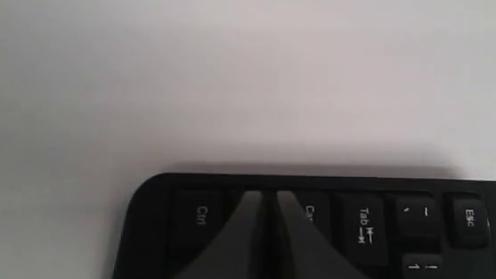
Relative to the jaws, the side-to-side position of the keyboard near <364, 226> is 3.4 cm right.
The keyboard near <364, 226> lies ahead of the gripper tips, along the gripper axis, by 2.9 cm.
